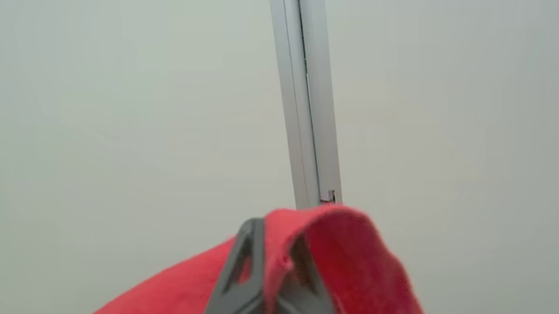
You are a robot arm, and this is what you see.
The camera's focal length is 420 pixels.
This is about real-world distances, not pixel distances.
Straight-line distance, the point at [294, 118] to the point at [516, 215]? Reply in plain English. Somewhere around 31.8 cm.
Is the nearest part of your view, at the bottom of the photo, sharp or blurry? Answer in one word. Blurry
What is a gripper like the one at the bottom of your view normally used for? It is normally used for grasping, holding and moving objects.
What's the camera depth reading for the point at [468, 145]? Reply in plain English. Estimated at 53.1 cm.
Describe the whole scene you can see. You are facing a plain, pale surface with a grey, metal-looking strip running down it from the top. At the bottom, soft-looking red material covers much of the near view, with dark grey gripper parts in the middle of it.
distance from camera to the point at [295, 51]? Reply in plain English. 57.7 cm or so.
